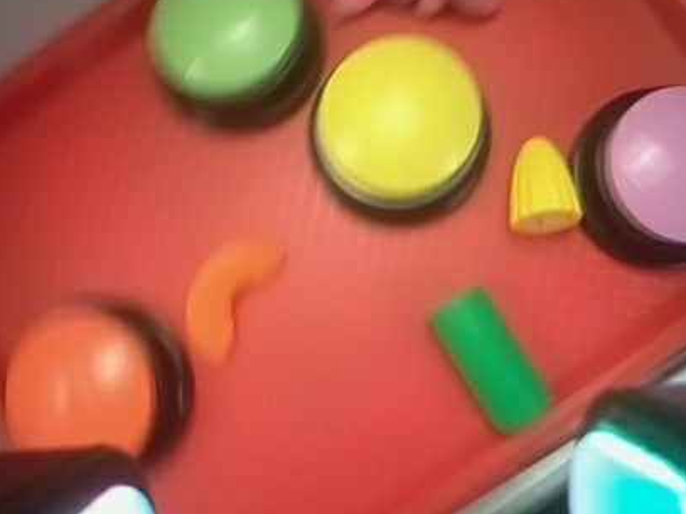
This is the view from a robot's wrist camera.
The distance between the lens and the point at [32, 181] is 29.5cm.
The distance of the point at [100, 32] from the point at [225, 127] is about 8.6cm.
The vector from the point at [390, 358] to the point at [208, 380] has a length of 9.0cm.
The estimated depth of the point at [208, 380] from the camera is 27.2cm.
